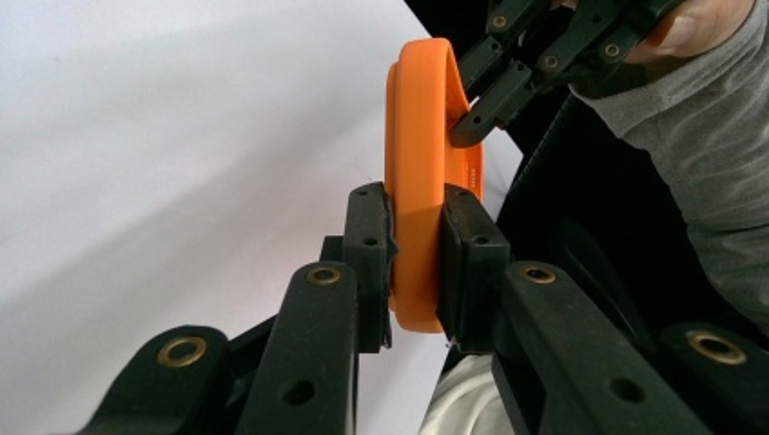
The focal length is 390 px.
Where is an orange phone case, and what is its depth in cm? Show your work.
Location: (425, 164)
Opposite edges: (433, 38), (433, 330)
Span in the image = 330 - 38 = 292 px
Real span ≈ 7.6 cm
Depth = focal length × real span / span in the image = 390 × 7.6 / 292 = 10.2 cm
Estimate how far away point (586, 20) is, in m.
0.15
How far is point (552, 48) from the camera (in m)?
0.15
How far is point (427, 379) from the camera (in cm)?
24.3
